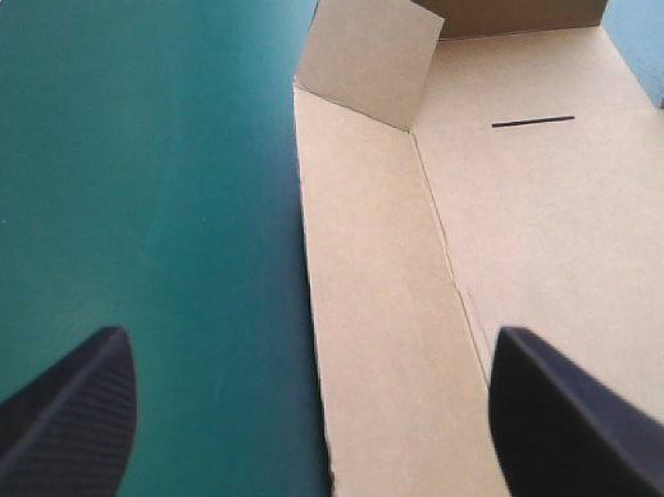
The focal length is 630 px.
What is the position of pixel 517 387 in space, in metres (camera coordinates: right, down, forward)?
(0.031, 0.023, 0.109)

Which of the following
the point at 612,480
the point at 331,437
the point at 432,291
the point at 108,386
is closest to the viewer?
the point at 612,480

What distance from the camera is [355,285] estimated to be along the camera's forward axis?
13.08 inches

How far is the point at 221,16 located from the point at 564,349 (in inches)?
16.68

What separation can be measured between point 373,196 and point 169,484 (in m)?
0.19

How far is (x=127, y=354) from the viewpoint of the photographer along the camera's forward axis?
114 millimetres

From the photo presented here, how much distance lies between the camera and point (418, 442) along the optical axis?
292 mm

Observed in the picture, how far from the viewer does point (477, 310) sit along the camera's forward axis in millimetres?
365

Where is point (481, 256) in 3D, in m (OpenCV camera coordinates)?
(0.090, 0.005, 0.389)

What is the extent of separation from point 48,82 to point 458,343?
39.7 cm

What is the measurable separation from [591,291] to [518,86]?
19.6cm

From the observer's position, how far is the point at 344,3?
1.321 feet

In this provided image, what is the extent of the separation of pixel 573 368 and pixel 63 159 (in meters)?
0.43

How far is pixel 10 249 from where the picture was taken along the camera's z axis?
15.85 inches

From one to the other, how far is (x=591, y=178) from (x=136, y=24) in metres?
0.41

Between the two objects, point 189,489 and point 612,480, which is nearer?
point 612,480

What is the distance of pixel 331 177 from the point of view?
37.3cm

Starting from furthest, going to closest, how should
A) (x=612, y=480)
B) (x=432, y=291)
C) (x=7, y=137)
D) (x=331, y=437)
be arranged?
1. (x=7, y=137)
2. (x=432, y=291)
3. (x=331, y=437)
4. (x=612, y=480)

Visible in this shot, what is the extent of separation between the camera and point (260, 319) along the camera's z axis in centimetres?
36.5

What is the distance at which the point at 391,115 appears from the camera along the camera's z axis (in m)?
0.45

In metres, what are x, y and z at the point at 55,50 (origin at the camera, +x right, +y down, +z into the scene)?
(-0.245, -0.176, 0.550)

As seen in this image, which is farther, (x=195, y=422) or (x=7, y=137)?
(x=7, y=137)

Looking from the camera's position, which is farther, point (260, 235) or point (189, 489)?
point (260, 235)
